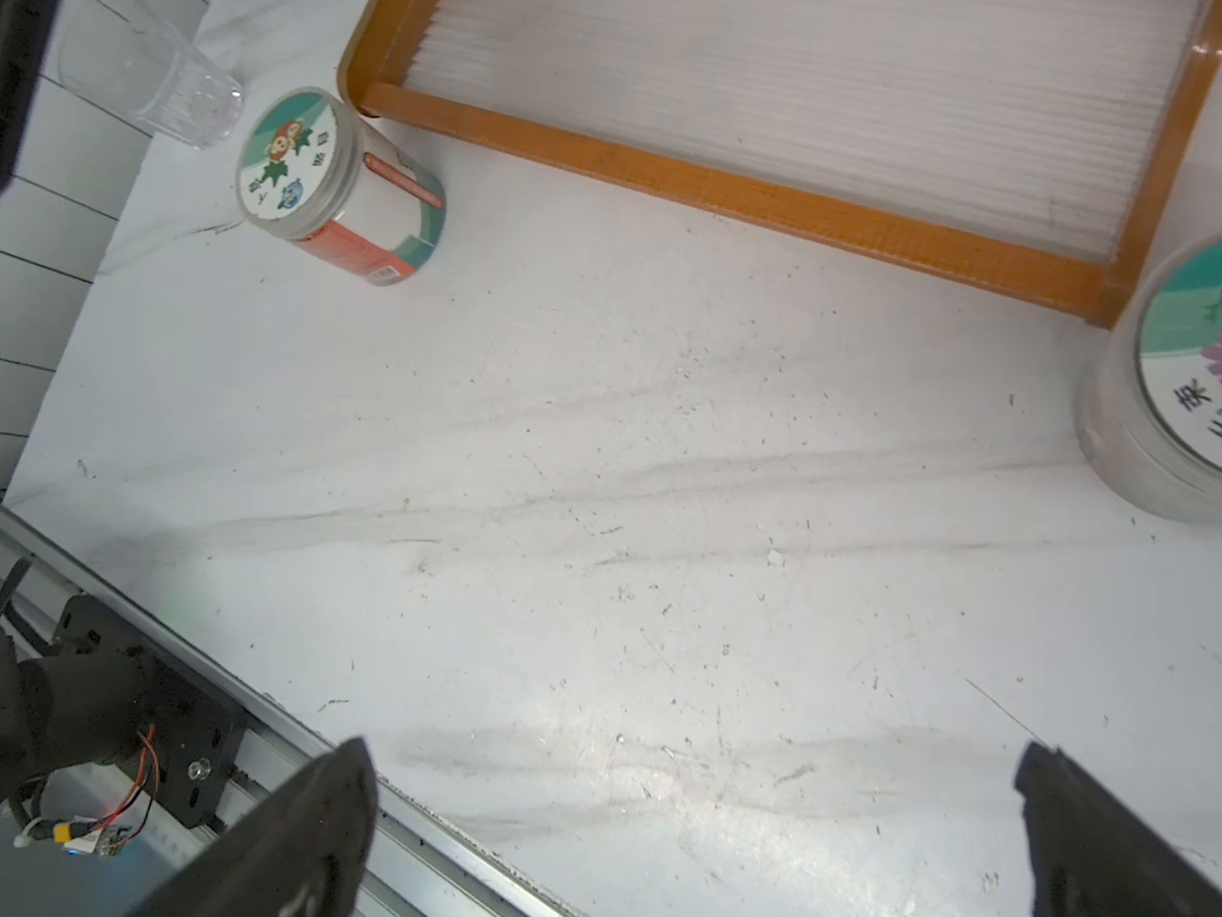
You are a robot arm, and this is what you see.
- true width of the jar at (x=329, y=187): 7.8 cm.
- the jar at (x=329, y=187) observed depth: 37.6 cm.
